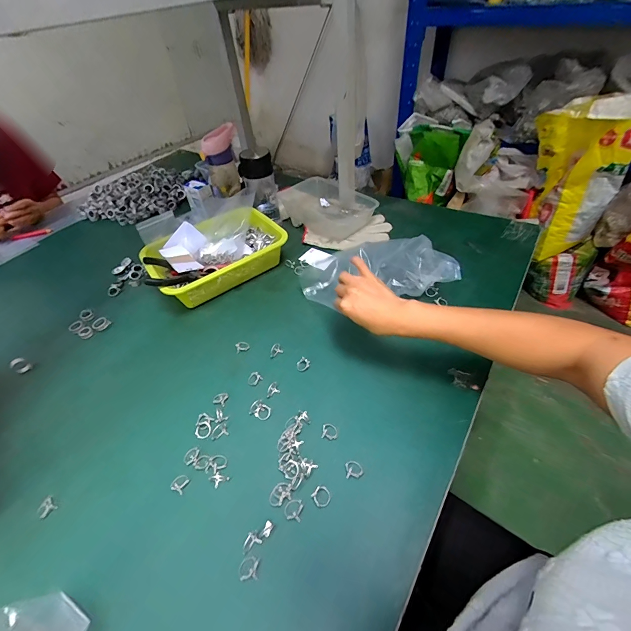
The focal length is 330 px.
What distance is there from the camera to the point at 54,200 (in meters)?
1.125

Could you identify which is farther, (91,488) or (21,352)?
(21,352)

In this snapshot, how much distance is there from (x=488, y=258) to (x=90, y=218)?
40.92 inches

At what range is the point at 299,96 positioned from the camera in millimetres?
2284

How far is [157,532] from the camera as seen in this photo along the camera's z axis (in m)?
0.386

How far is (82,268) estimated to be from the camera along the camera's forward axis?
77.2 cm

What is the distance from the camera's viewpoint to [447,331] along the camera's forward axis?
1.330ft

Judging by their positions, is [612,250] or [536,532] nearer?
[536,532]

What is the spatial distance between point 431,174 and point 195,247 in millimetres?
1327

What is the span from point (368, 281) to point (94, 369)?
0.498 meters

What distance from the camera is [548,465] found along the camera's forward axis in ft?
3.540

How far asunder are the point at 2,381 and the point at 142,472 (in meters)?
0.330

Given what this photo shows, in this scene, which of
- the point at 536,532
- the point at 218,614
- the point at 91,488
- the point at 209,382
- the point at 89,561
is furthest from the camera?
the point at 536,532

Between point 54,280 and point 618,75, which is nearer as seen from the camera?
point 54,280

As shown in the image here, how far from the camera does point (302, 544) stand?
0.361 m

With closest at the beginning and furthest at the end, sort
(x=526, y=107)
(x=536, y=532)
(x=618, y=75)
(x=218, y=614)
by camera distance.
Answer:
(x=218, y=614) → (x=536, y=532) → (x=618, y=75) → (x=526, y=107)

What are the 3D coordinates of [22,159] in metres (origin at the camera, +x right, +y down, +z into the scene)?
(-0.892, -0.474, 1.010)

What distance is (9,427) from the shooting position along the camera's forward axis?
1.651 feet

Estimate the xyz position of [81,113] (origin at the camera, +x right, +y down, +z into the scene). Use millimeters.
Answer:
(-1226, -1058, 1733)

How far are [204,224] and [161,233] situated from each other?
0.301 ft

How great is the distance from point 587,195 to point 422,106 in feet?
3.036

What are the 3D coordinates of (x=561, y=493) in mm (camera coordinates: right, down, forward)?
(762, 550, 1025)

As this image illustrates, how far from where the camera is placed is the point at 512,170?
1443 millimetres
